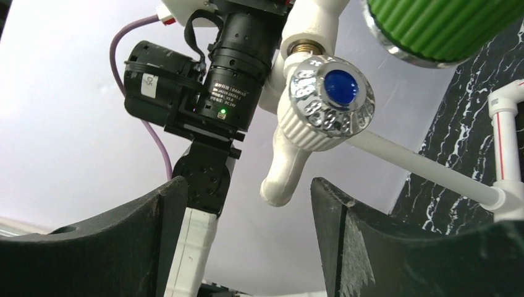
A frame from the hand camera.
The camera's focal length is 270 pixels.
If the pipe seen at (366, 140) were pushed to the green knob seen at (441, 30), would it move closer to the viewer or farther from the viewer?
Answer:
closer
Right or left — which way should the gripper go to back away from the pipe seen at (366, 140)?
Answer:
left
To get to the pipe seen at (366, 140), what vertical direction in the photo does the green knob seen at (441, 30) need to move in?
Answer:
down
